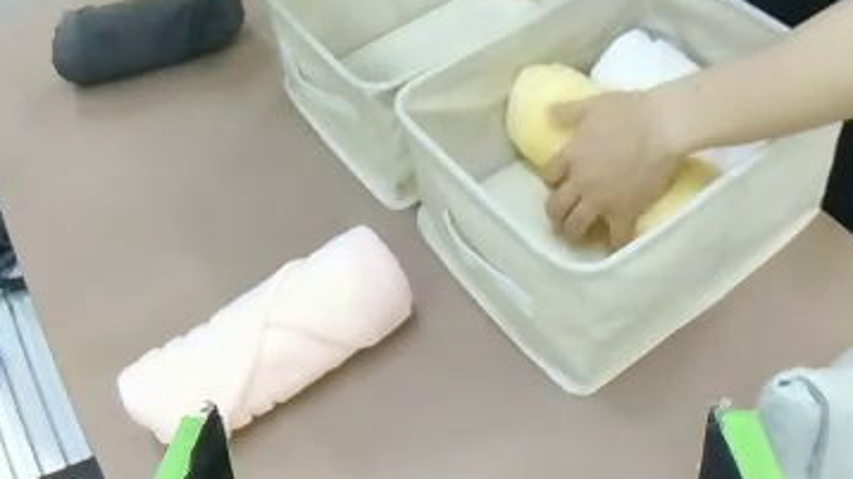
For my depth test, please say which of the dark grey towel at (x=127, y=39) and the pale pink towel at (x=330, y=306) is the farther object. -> The dark grey towel.
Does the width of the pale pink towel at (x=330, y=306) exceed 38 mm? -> Yes.
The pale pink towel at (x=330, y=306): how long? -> Approx. 216 mm.
